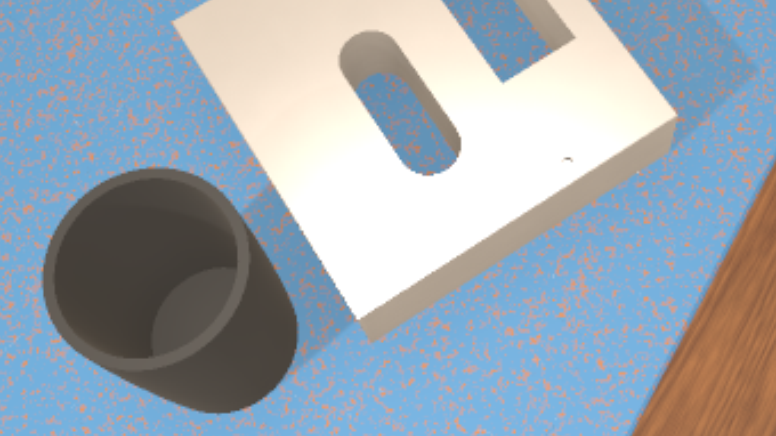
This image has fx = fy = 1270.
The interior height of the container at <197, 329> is 0.124 metres.
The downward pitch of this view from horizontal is 71°.
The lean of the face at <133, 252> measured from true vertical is 2°.
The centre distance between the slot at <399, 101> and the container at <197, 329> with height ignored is 0.141 metres.
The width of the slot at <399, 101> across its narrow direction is 0.031 metres.
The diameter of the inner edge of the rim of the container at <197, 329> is 0.076 metres.
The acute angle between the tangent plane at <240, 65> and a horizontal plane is 0°.
